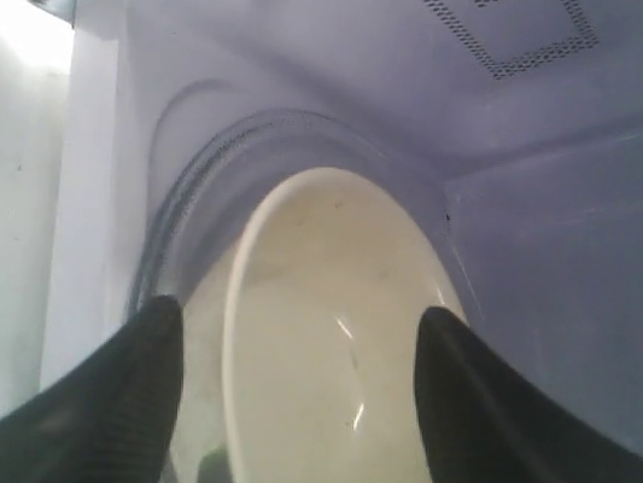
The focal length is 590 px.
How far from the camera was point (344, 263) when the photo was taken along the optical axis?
0.708ft

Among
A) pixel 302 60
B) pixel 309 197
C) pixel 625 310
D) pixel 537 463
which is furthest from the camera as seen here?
pixel 625 310

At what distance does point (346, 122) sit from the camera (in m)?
0.319

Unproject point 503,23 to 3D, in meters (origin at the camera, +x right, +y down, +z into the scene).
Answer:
(0.090, -0.107, 0.289)

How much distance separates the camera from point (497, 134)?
1.245 ft

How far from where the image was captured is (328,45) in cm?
27.0

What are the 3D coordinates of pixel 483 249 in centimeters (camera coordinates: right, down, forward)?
(10.9, 0.5, 40.3)

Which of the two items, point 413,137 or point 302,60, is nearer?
point 302,60

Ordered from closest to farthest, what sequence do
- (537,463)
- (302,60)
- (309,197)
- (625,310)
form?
(537,463)
(309,197)
(302,60)
(625,310)

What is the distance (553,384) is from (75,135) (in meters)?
0.302

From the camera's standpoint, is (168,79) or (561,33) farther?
(561,33)

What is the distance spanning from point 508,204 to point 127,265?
28.5 centimetres

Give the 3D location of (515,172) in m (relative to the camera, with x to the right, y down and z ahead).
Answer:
(0.129, -0.046, 0.397)

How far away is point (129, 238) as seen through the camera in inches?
7.34

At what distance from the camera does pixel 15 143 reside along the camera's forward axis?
0.711ft

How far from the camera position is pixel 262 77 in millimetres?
261

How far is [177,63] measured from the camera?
0.727ft

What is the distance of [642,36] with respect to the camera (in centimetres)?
30.1

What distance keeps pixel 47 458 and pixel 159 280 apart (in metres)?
0.126

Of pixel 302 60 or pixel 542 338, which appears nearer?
pixel 302 60

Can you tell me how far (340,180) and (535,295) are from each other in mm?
240

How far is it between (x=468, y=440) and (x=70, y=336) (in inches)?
5.18

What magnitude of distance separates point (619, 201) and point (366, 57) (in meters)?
0.188
